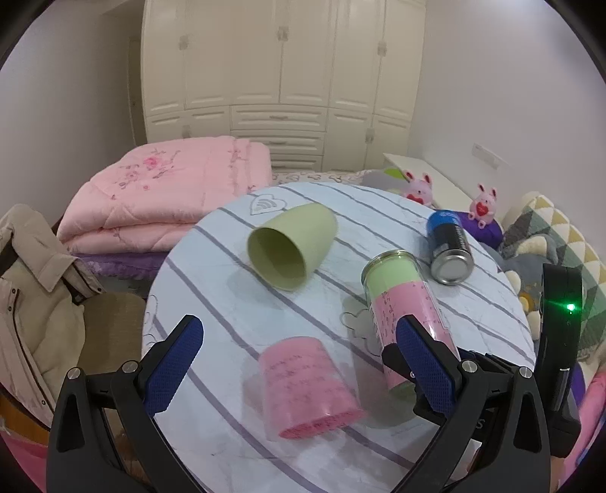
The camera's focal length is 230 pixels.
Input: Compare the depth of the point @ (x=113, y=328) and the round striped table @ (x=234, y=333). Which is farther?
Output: The point @ (x=113, y=328) is further.
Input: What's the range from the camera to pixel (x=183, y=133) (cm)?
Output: 164.9 cm, roughly.
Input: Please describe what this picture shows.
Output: A gripper with dark blue pads reaches over a round table covered with a striped cloth, on which cups and cans stand or lie, in a bedroom with cream wardrobes and pink bedding.
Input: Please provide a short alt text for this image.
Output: A robotic gripper is positioned above cups and cans on a round table in a bedroom.
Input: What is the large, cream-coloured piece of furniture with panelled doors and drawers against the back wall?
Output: A built-in wardrobe
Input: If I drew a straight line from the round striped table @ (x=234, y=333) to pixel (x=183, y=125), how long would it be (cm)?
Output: Close to 201.0 cm.
